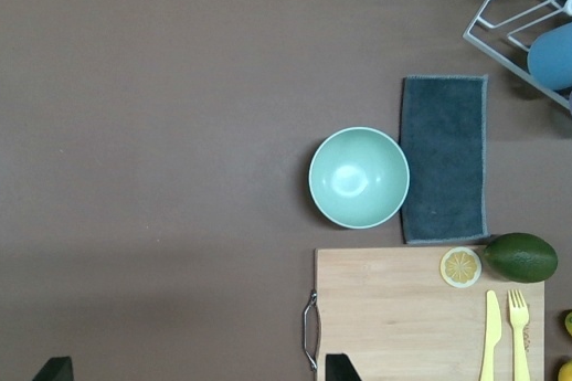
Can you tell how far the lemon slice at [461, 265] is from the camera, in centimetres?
60.2
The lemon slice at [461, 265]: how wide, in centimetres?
5.9
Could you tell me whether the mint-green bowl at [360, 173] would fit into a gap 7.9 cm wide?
no
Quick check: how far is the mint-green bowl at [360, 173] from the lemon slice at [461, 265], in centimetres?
19.4
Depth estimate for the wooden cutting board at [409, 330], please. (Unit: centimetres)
60.7
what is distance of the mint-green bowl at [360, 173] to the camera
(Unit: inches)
23.6
